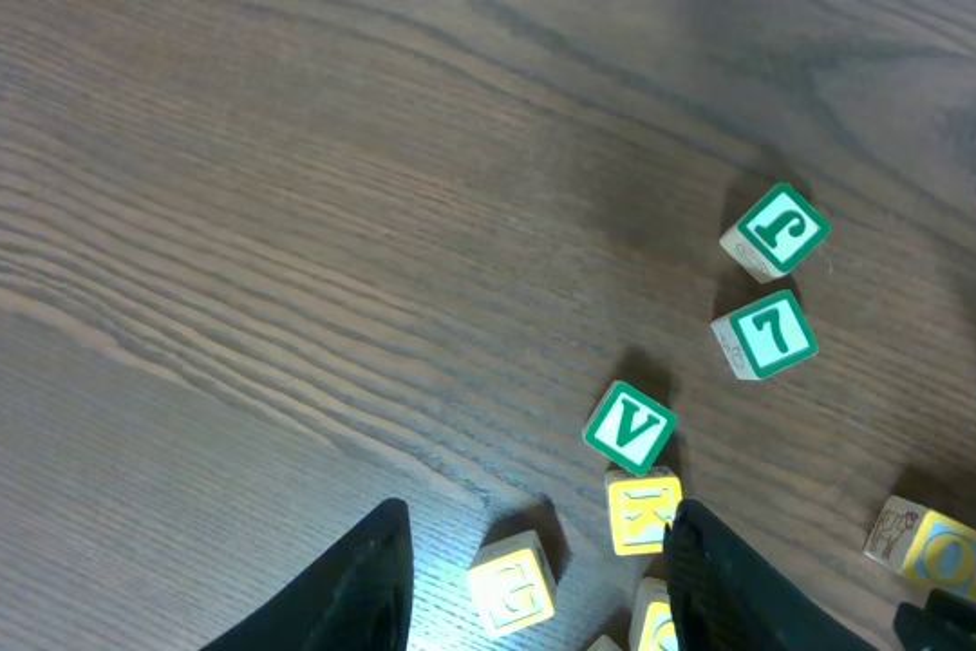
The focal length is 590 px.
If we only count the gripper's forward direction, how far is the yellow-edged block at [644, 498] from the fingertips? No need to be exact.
12 cm
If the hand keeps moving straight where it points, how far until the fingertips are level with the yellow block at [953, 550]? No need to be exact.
10 cm
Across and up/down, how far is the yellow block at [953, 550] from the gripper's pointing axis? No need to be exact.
right by 17 cm and down by 11 cm
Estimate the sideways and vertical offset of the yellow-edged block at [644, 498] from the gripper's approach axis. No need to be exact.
right by 5 cm and down by 10 cm
